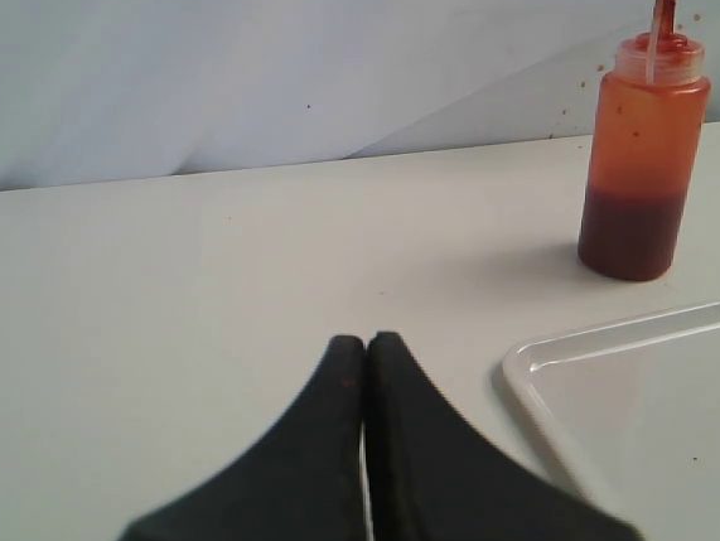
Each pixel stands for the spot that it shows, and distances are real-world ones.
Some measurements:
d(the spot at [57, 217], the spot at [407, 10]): 16 in.
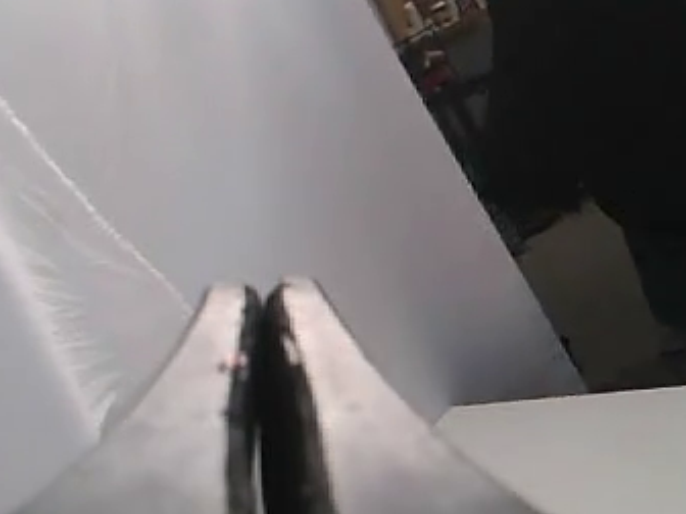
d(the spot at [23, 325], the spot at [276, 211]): 13 in.
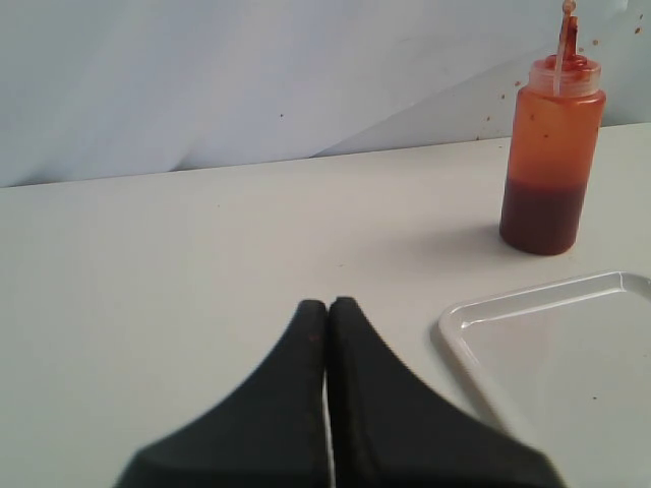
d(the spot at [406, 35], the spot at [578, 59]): 11 in.
